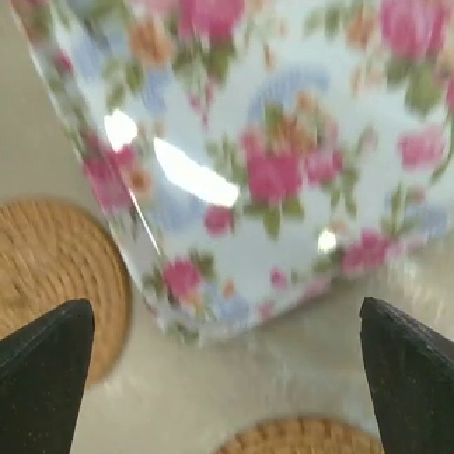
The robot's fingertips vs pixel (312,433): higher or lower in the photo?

higher

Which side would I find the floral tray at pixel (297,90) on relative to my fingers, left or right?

right

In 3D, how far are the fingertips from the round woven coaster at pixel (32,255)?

143 millimetres

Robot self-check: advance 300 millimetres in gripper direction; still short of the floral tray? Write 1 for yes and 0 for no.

0

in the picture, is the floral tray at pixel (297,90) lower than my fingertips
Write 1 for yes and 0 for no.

0

